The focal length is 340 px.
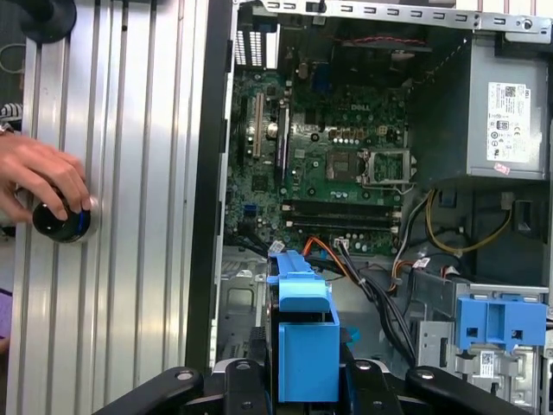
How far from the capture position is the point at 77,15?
0.49 metres

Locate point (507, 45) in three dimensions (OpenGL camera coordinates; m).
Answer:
(0.225, 0.160, -0.327)

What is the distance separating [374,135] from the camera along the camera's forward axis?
47.3cm

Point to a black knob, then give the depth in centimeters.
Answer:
(59, 224), 42.9 centimeters

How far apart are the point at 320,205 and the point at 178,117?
237mm

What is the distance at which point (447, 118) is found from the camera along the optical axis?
1.230 ft

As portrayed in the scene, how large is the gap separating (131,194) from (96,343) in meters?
0.21

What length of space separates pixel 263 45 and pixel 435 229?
1.099 feet

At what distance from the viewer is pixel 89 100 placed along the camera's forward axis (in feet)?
1.60

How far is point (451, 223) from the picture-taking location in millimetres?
482

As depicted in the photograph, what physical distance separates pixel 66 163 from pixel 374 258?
426 millimetres

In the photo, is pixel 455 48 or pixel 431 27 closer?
pixel 431 27

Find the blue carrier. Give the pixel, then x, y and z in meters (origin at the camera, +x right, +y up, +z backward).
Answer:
[303,333], at (0.010, -0.041, -0.117)

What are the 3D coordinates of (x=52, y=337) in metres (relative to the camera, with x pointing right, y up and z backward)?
(-0.313, -0.178, -0.478)

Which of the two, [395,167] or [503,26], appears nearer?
[503,26]

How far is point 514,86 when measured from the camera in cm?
33.5

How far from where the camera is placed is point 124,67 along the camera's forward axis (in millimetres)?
490

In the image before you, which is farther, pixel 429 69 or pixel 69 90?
pixel 69 90

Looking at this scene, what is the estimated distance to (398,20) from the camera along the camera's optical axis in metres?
0.32
